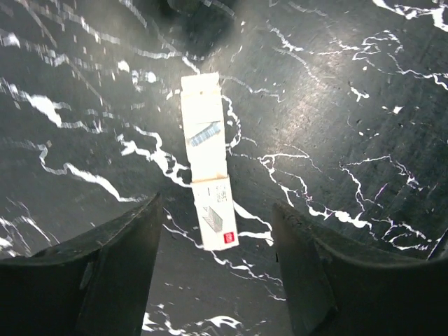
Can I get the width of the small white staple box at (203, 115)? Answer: around 26 millimeters
